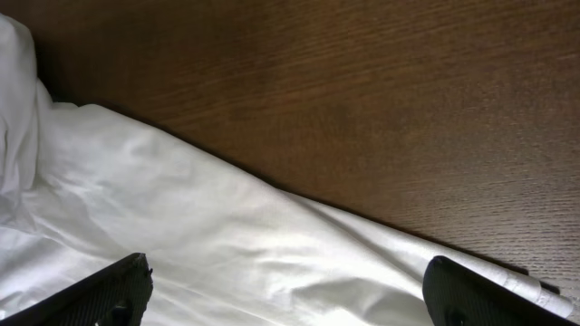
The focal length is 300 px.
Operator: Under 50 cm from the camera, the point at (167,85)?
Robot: Yes.
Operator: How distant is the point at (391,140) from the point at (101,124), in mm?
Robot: 252 mm.
